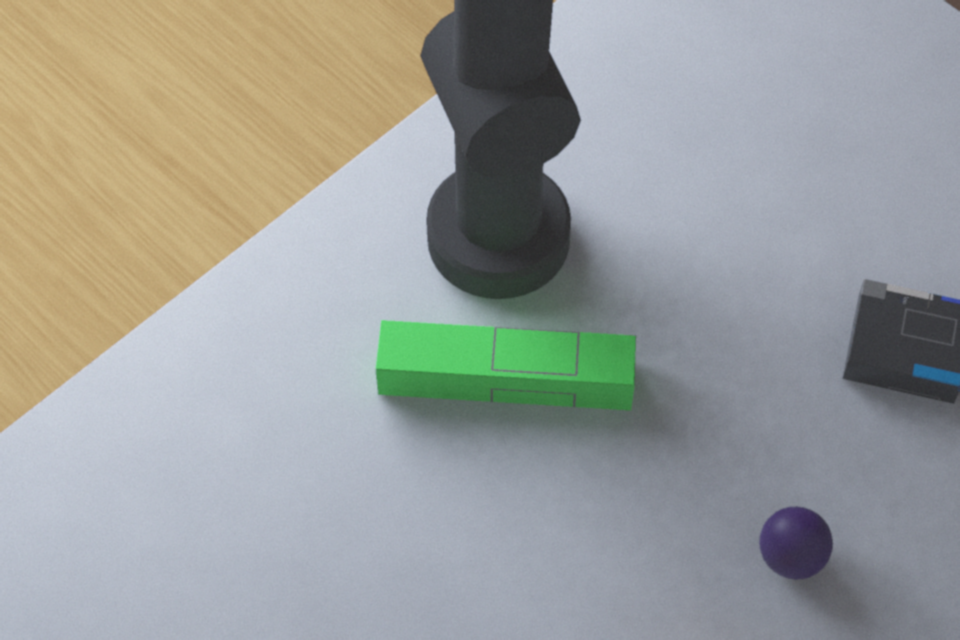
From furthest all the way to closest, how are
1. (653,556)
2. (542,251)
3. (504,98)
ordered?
(542,251) → (653,556) → (504,98)

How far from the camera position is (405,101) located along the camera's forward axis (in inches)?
91.96

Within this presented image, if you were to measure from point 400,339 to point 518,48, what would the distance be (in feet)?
0.850

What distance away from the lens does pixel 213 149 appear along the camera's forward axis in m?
2.300

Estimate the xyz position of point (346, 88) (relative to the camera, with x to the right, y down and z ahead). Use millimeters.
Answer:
(-161, -278, 2346)

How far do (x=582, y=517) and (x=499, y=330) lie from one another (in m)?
0.148

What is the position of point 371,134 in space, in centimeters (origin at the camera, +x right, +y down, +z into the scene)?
(-12.9, -22.0, 231.1)

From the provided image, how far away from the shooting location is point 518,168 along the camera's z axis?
134.1 centimetres

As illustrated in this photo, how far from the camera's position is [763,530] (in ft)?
4.381

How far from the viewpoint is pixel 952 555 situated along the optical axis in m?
1.362

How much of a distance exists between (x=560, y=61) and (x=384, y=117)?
0.758m

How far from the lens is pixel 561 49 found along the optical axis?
159.4 cm

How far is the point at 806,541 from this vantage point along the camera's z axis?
131.5cm

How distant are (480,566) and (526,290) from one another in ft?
0.732

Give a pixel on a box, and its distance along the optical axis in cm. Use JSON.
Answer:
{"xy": [506, 365], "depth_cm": 139.7}

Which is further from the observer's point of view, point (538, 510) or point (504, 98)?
point (538, 510)

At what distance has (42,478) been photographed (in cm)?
139.5
